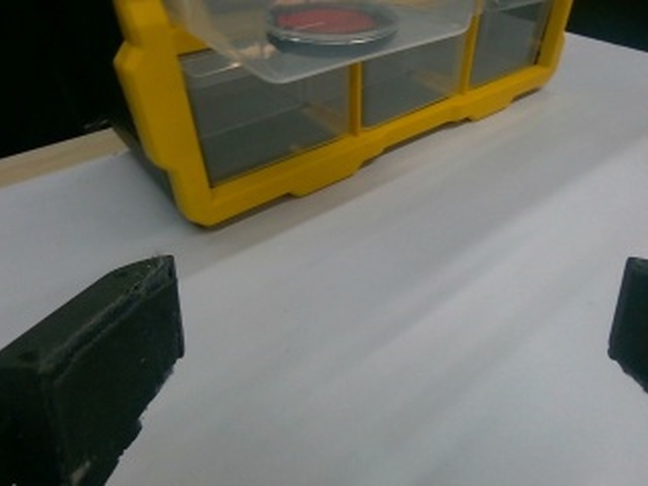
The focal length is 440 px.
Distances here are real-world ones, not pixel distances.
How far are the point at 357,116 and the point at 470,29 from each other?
12.7cm

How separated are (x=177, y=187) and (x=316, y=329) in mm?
113

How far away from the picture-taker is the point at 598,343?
0.699ft

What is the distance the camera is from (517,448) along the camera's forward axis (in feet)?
0.58

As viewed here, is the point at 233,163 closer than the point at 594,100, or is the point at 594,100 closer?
the point at 233,163

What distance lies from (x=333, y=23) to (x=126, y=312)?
158mm

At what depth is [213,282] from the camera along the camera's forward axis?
0.26 meters

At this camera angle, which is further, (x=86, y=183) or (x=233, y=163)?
(x=86, y=183)

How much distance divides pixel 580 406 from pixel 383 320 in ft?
0.33

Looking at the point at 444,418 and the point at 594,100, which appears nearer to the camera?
the point at 444,418

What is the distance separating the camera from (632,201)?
298 mm

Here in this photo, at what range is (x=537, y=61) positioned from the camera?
16.92 inches

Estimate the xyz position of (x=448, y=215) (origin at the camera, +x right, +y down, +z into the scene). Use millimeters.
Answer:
(85, -19, 294)

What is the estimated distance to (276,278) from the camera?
10.16 inches

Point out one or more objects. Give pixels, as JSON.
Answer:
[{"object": "red disc", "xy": [325, 21]}]

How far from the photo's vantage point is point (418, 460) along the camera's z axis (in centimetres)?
17.8

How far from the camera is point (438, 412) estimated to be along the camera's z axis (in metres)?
0.19

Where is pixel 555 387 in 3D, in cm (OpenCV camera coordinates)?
(10.8, 6.8, 19.7)
